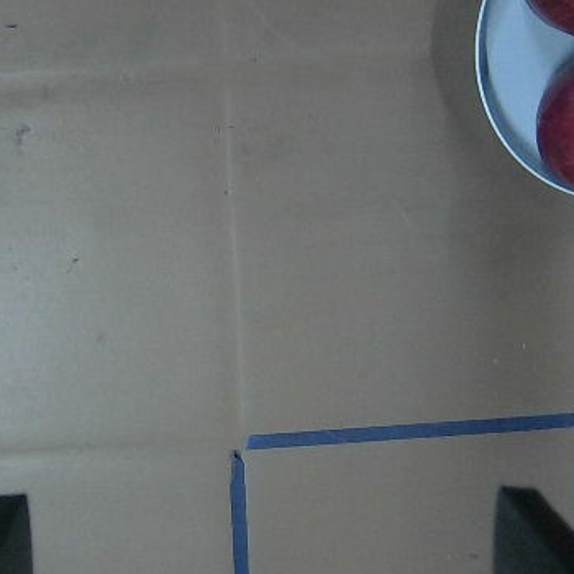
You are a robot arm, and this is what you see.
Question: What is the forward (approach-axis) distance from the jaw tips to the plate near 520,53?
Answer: 29.0 centimeters

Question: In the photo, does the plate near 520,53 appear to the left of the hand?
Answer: no

